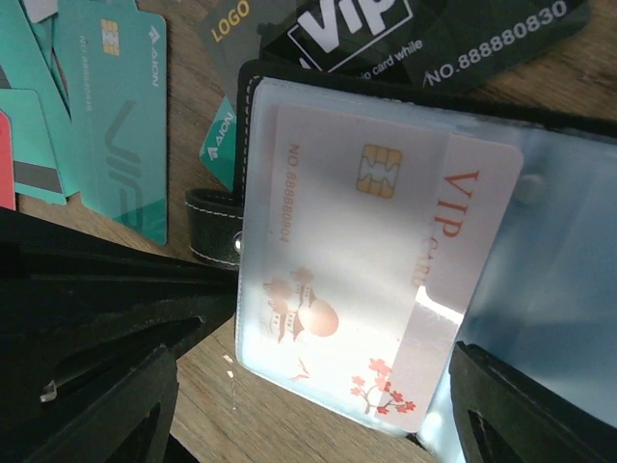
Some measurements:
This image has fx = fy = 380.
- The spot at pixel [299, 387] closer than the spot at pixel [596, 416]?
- no
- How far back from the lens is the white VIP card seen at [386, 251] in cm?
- That's 9.1cm.
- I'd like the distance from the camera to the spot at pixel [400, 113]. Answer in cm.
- 8.0cm, roughly.
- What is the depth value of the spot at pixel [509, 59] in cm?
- 7.7cm or so.
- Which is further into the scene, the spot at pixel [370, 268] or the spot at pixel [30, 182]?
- The spot at pixel [30, 182] lies farther out.
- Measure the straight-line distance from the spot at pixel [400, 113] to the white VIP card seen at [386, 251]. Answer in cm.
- Around 3.2cm.
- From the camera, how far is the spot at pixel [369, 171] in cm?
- Close to 8.6cm.
